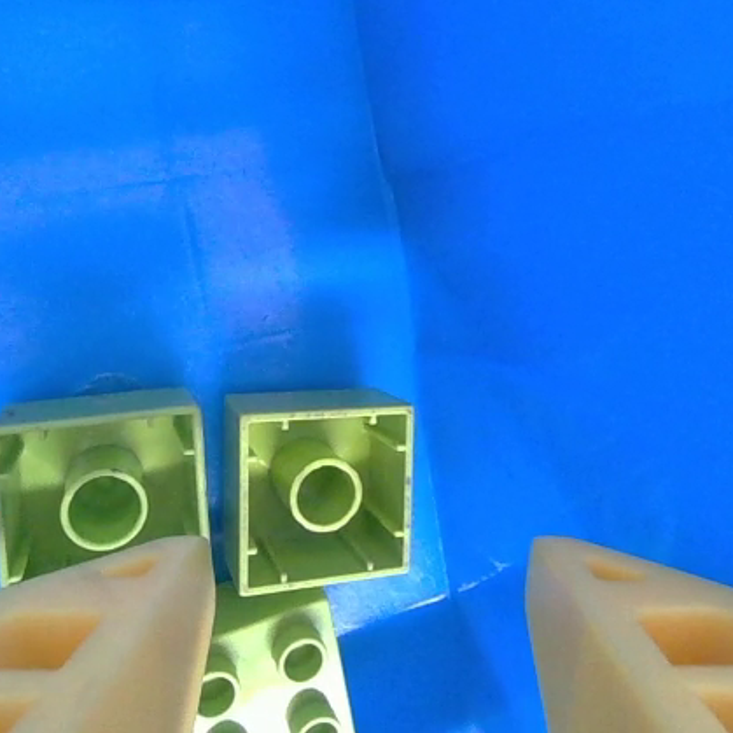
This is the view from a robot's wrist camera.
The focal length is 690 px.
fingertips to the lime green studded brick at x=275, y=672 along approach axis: 0.5 inches
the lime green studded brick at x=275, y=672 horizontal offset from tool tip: Left 0.7 inches
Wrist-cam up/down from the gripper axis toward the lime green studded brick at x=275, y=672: Down
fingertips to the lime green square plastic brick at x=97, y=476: 1.7 inches
